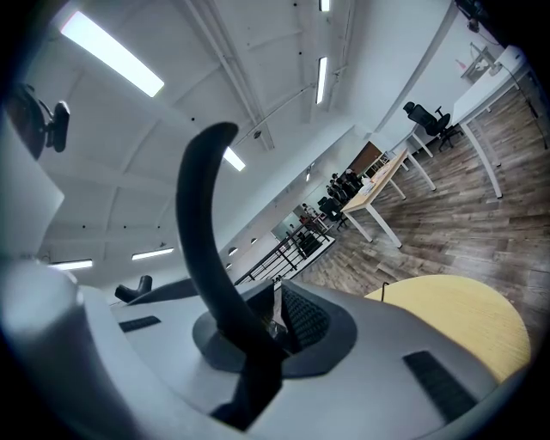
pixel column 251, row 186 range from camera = 420.7 cm
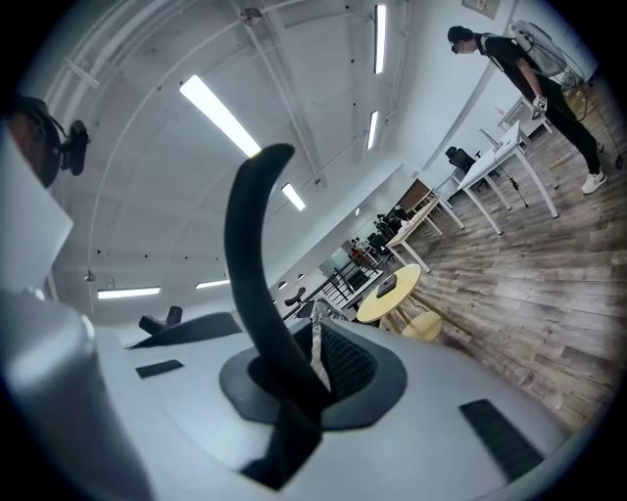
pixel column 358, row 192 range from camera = 495.3 cm
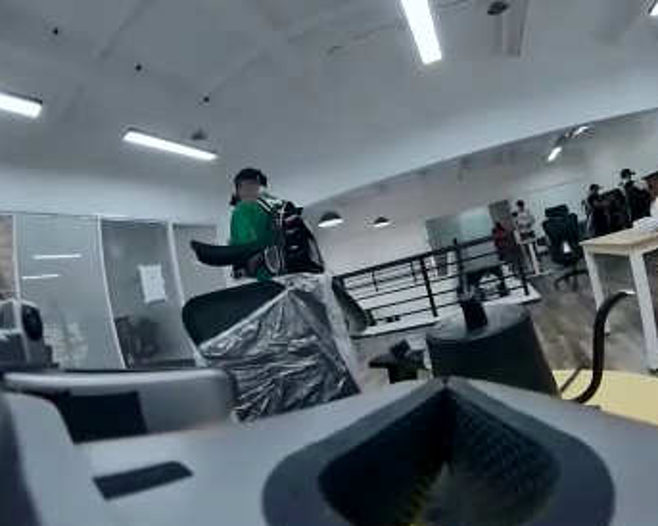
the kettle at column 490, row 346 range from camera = 21.5 cm
